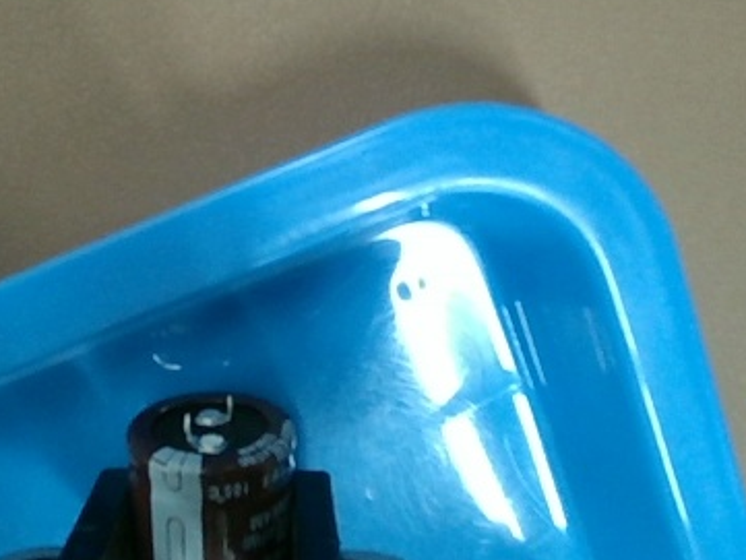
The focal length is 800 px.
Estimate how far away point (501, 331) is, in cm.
15.8
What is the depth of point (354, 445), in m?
0.163
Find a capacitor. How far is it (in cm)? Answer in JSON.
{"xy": [211, 455], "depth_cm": 13.1}
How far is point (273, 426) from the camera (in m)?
0.142
